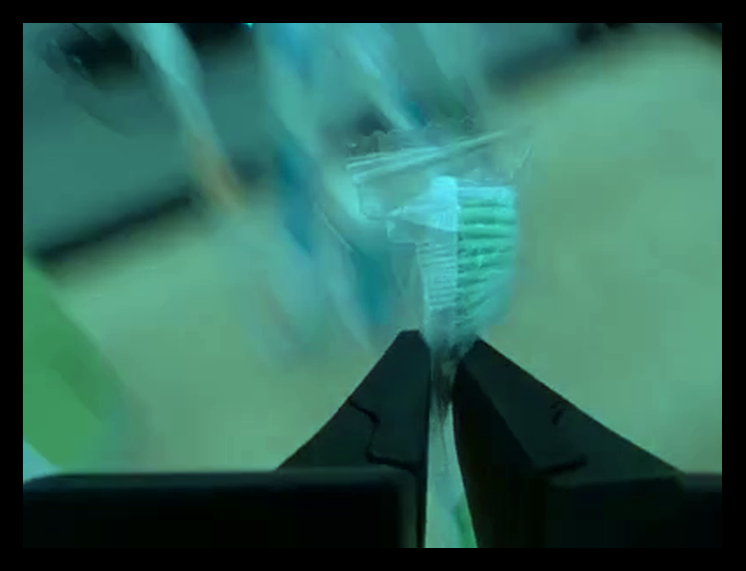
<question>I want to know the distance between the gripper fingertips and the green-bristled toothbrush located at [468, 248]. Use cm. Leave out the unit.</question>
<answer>2.3</answer>
